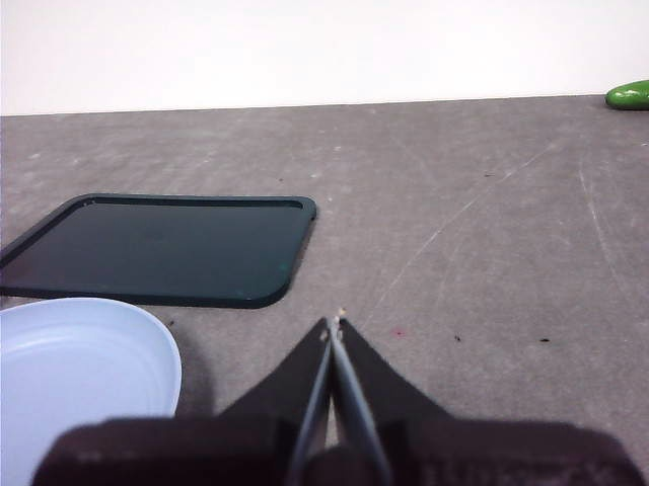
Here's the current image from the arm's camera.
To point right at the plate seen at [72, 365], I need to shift 17 centimeters left and 11 centimeters down.
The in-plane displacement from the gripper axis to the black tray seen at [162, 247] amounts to 15 centimeters left and 8 centimeters down.
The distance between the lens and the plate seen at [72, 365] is 30 centimeters.
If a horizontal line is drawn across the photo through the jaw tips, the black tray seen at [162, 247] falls above it.
